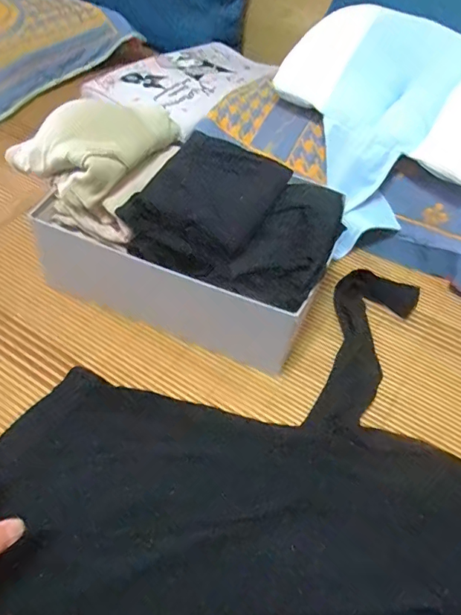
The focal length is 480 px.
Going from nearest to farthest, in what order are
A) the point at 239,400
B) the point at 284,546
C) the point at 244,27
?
the point at 284,546, the point at 239,400, the point at 244,27

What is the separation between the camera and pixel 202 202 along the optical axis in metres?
0.535

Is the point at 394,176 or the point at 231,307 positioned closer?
the point at 394,176

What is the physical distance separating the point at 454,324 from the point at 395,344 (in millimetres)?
97

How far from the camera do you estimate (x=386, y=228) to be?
691 mm

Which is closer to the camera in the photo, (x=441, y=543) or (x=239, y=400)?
(x=441, y=543)

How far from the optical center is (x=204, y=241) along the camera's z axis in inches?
20.95

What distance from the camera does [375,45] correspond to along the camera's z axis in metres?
0.694

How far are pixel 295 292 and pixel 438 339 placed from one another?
24.3 centimetres

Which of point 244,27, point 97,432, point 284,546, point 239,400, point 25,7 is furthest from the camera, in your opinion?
point 244,27

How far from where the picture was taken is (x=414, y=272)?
0.680 m

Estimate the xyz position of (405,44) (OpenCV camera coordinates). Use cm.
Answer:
(24.6, -36.9, 67.1)

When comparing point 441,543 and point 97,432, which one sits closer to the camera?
point 441,543

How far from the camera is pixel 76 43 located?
3.105 feet

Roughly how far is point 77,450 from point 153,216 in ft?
0.824

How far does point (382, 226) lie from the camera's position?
690 mm

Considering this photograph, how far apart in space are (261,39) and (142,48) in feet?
1.117

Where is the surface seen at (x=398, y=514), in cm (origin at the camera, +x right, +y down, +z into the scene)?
(15.4, 18.9, 43.7)

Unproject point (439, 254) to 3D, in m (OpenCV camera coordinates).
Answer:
(0.294, -0.075, 0.674)

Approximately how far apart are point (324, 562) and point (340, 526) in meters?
0.034

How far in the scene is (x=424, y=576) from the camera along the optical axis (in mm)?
405

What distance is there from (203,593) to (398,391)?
1.007 feet

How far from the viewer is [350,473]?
46.3cm
